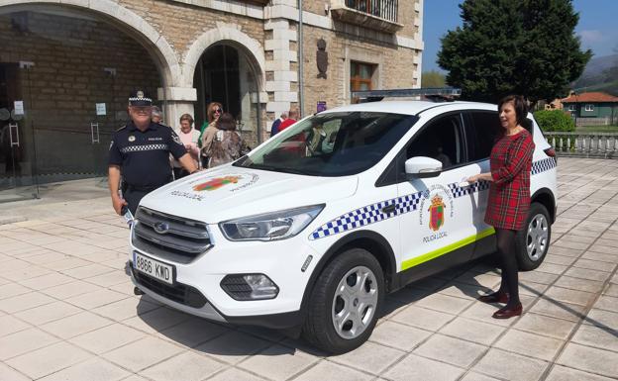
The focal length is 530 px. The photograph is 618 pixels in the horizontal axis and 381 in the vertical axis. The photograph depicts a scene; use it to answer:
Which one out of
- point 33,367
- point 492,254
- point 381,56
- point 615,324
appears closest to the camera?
point 33,367

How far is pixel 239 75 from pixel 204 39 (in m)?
2.22

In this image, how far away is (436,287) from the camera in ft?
16.2

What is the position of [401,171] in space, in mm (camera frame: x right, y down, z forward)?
(684, -139, 3939)

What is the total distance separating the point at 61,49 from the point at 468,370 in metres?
12.6

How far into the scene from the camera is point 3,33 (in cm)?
1141

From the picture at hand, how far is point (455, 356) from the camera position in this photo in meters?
3.54

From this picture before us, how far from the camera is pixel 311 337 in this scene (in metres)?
3.46

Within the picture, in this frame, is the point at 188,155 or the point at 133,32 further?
the point at 133,32

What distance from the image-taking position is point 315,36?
14.2 m

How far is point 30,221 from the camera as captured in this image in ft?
26.6

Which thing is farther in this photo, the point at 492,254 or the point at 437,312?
the point at 492,254

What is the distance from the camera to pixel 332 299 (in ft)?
11.2

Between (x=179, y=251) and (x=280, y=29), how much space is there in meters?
10.5

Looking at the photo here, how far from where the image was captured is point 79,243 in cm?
670

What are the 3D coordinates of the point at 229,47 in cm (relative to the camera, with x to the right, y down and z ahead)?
(-203, -363, 1355)

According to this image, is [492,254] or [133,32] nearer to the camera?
[492,254]

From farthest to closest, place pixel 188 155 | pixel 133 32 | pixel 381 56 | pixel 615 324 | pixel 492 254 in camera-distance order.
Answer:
pixel 381 56
pixel 133 32
pixel 492 254
pixel 188 155
pixel 615 324

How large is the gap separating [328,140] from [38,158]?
29.5ft

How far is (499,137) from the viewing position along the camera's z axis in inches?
182

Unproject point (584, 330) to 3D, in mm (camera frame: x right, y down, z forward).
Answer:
(2056, 1041, 3975)

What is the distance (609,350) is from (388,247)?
1.64m

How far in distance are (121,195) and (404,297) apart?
267 cm
